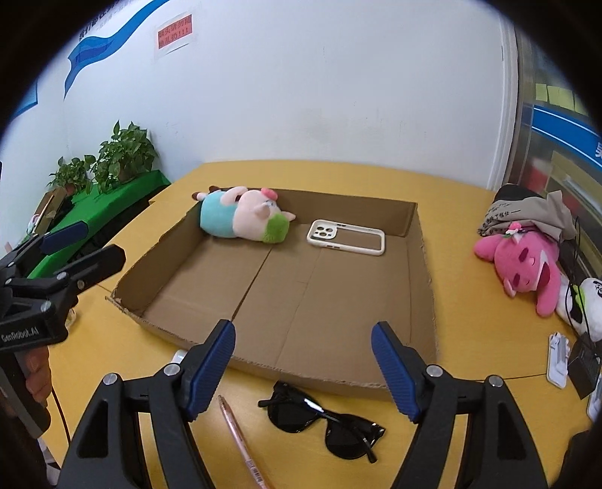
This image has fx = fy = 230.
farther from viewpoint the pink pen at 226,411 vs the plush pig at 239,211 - the plush pig
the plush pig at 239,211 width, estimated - 94 millimetres
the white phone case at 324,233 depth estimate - 460 millimetres
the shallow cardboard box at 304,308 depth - 332 millimetres
